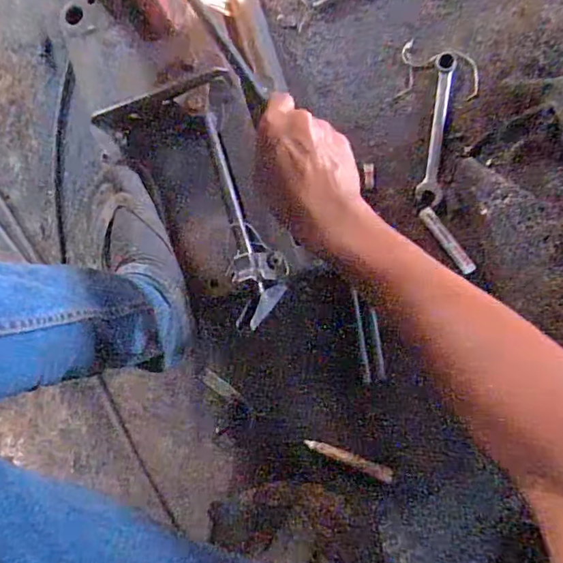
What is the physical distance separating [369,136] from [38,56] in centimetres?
52.1

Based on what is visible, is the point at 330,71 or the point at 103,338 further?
the point at 330,71

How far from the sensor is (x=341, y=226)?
387 mm

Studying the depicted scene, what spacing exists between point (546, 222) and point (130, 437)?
62.0 cm

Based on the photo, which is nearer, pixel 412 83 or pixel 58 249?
pixel 412 83

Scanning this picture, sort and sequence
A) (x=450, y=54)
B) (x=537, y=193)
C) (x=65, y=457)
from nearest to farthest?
(x=537, y=193)
(x=450, y=54)
(x=65, y=457)

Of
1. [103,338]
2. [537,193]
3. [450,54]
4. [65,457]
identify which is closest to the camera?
[103,338]

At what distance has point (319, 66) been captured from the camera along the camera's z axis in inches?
27.79

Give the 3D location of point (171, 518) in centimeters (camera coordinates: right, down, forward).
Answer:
(-15.3, 32.9, 70.8)

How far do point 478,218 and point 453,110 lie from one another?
0.151m

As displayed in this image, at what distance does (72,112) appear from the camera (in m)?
0.752

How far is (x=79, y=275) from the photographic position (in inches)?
18.36

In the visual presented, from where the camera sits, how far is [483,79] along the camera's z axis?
2.185 feet

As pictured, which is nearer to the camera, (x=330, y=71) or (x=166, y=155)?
(x=166, y=155)

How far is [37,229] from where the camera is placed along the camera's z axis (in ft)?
2.532

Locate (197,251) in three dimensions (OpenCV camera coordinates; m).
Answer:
(-0.106, -0.037, 0.642)

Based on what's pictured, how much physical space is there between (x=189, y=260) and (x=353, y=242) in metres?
0.313

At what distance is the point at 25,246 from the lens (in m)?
0.772

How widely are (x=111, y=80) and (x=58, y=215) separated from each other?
0.702ft

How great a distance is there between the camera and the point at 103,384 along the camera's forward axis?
2.447ft

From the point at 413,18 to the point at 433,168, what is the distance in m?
0.201

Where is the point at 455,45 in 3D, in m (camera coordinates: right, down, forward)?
(0.229, -0.311, 0.671)

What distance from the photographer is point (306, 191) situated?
38.5cm
